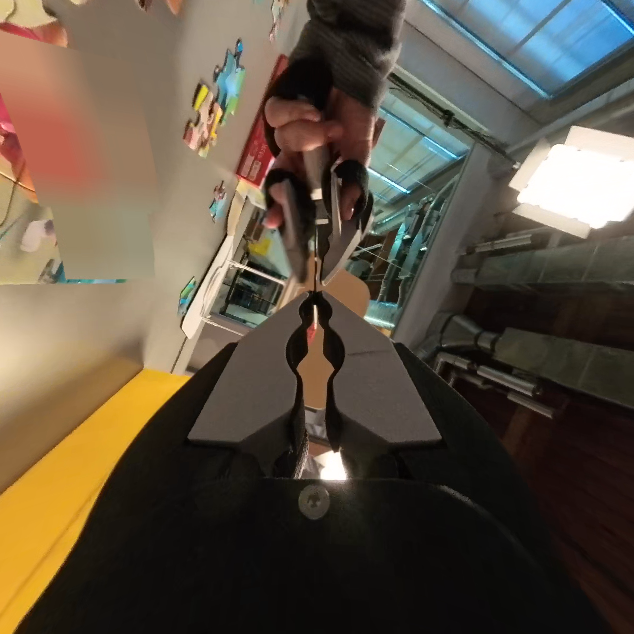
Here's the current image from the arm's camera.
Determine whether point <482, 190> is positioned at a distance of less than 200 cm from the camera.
no

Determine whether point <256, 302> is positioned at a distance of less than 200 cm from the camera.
no

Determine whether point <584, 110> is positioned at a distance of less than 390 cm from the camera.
yes

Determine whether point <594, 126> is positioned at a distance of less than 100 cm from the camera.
no

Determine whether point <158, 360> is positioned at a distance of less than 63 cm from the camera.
yes

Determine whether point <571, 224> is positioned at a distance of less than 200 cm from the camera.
yes

